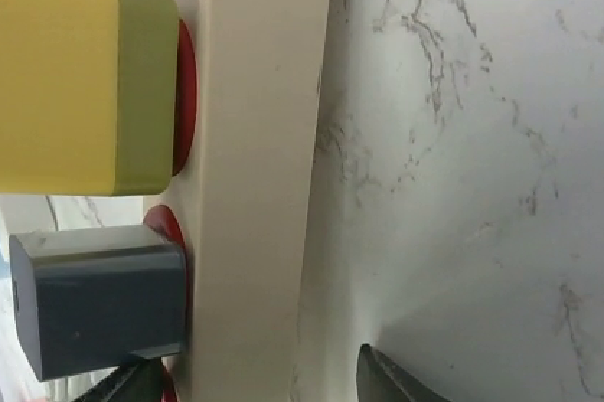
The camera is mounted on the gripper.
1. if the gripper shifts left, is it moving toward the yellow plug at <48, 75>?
Yes.
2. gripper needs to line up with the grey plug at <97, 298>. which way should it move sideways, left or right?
Left.
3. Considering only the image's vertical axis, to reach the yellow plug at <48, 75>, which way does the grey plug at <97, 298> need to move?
Up.
